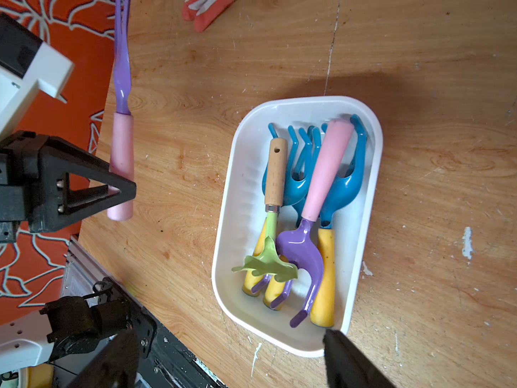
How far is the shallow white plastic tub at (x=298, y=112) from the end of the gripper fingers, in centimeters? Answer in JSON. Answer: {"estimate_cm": 24.5}
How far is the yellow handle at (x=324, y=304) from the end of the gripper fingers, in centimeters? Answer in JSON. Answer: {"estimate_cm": 20.0}
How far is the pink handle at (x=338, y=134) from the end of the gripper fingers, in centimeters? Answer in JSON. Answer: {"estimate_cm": 22.2}
